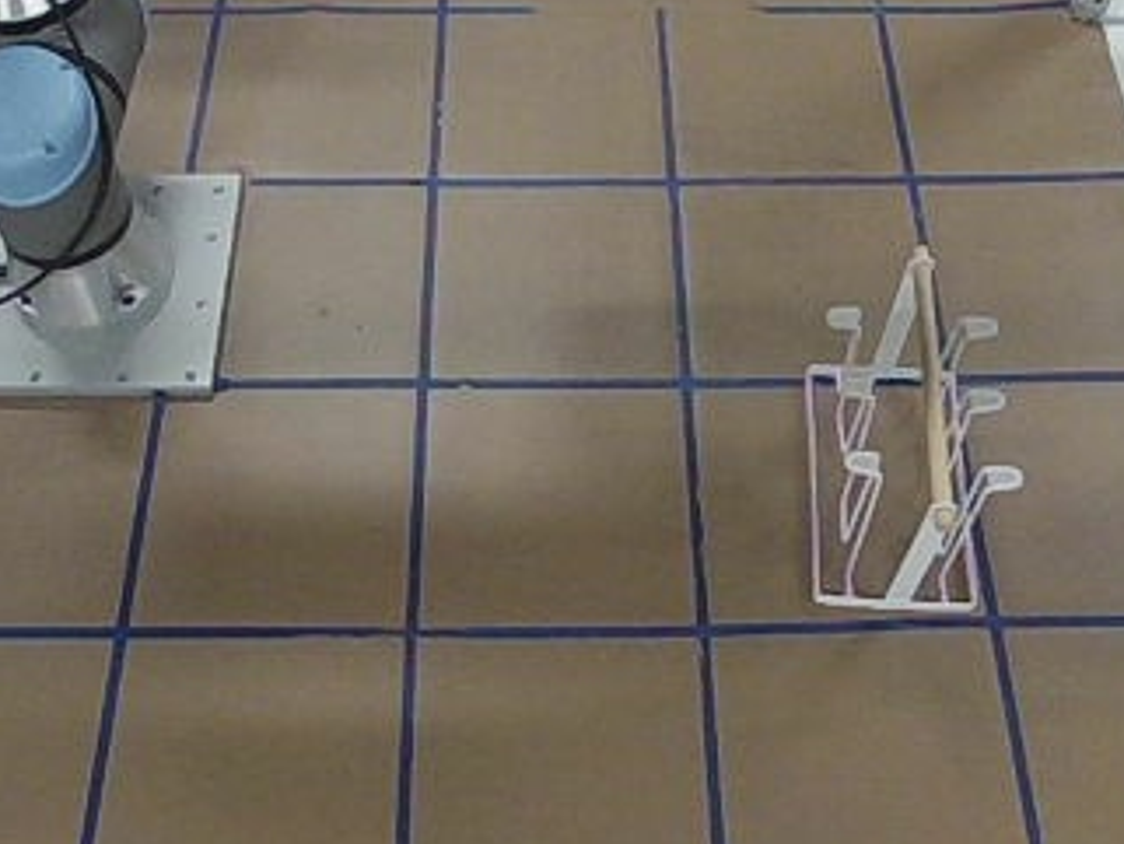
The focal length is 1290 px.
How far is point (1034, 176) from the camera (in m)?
1.295
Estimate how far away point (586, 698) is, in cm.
103.5
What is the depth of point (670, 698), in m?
1.031
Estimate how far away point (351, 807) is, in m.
0.994
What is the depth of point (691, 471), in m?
1.134
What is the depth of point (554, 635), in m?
1.058
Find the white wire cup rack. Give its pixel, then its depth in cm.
(894, 495), 111.8 cm
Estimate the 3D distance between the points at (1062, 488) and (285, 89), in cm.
86.2
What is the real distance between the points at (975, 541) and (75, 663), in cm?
75.2
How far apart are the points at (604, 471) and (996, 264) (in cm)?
44.0
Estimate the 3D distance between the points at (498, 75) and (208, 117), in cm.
30.7
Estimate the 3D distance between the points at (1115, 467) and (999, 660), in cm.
21.9
